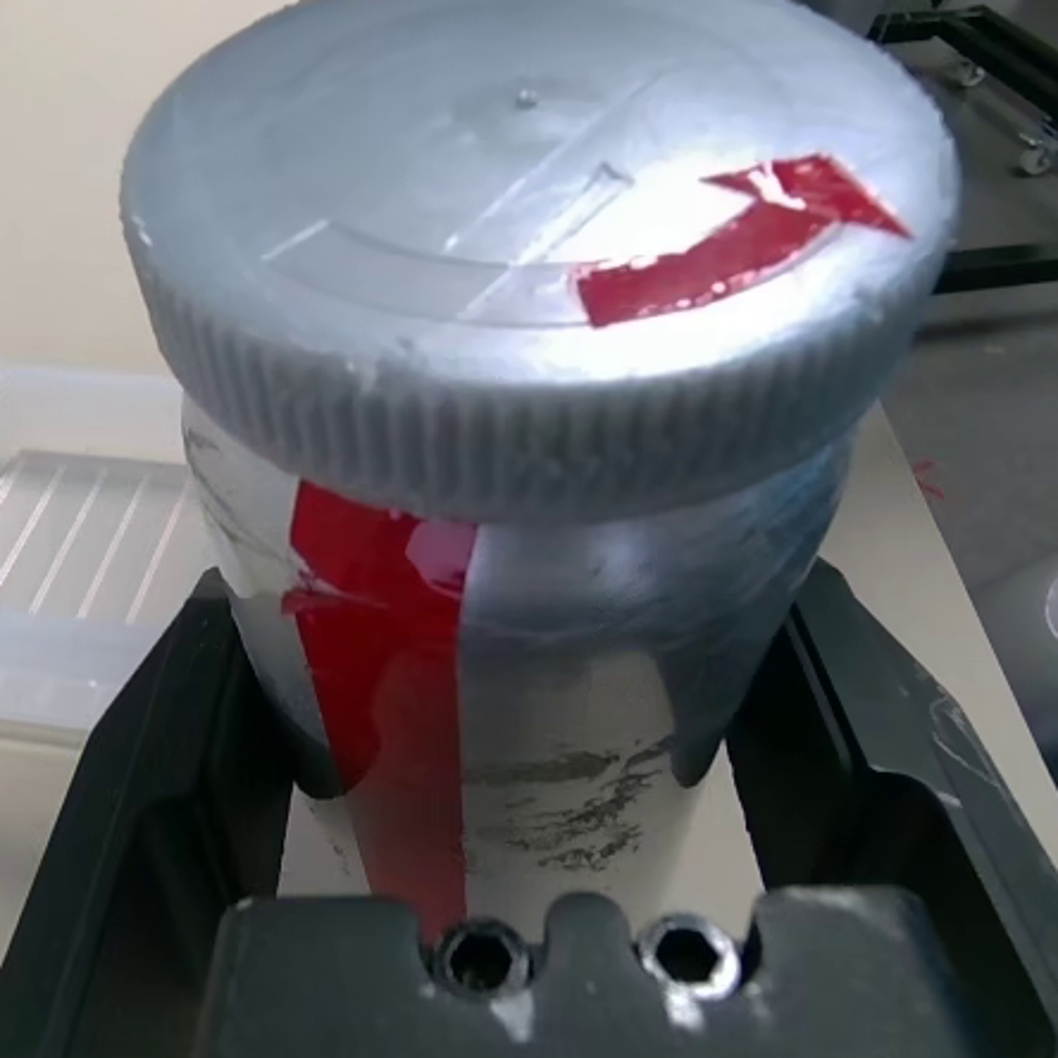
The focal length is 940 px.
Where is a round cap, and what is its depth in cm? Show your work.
Pixel: (511, 241)
Edge pixels: (129, 241), (947, 241)
Span in pixels = 947 - 129 = 818 px
Actual span: about 5.5 cm
Depth = focal length * actual span / span in pixels = 940 * 5.5 / 818 = 6.3 cm
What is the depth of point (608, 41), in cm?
7.5
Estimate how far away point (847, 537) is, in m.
0.264
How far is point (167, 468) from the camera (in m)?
0.272
